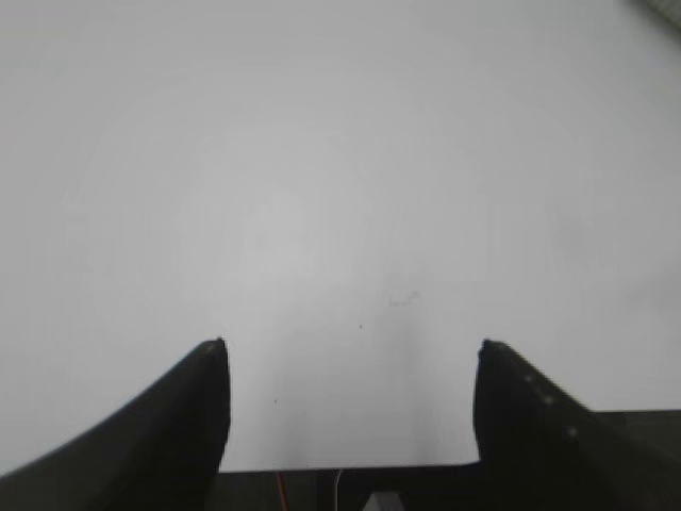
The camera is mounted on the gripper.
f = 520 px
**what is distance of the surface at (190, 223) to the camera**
Around 0.308m

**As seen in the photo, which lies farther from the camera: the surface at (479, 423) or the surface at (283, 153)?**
The surface at (283, 153)

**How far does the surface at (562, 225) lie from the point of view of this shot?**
Around 0.312m

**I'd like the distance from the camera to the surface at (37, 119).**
Around 0.318m

